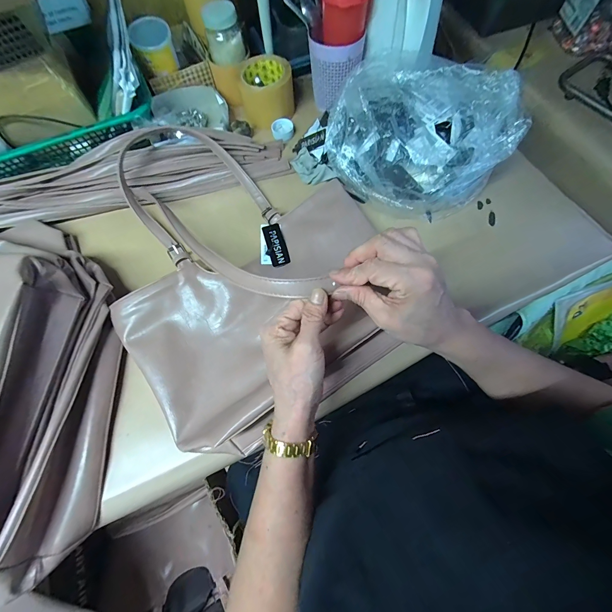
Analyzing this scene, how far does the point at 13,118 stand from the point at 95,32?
0.794ft

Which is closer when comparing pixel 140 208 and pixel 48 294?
pixel 48 294

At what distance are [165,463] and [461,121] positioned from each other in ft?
2.252

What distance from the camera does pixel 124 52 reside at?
0.486 m

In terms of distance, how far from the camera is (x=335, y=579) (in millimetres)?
197

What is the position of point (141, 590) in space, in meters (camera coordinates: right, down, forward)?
(-0.392, 0.680, 0.719)

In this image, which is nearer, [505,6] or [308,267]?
[308,267]

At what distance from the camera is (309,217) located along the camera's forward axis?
1.567 ft

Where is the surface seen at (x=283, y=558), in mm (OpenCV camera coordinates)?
(-20, 215, 256)

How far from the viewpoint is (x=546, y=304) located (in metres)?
0.498

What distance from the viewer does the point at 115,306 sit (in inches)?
16.44

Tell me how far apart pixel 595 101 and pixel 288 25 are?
628 mm

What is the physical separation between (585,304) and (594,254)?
0.278ft

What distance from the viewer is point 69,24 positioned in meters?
0.533

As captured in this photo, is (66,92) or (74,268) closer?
(74,268)

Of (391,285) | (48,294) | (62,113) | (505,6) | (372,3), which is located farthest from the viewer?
(505,6)

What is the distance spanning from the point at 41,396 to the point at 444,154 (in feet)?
2.112

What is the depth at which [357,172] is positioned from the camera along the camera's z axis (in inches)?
19.22

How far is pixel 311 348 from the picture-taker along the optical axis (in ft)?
0.843

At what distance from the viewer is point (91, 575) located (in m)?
0.694

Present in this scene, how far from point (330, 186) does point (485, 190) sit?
260 millimetres

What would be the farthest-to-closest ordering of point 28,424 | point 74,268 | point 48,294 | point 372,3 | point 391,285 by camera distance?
point 372,3, point 74,268, point 48,294, point 28,424, point 391,285

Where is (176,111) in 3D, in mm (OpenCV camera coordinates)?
(-261, -392, 606)
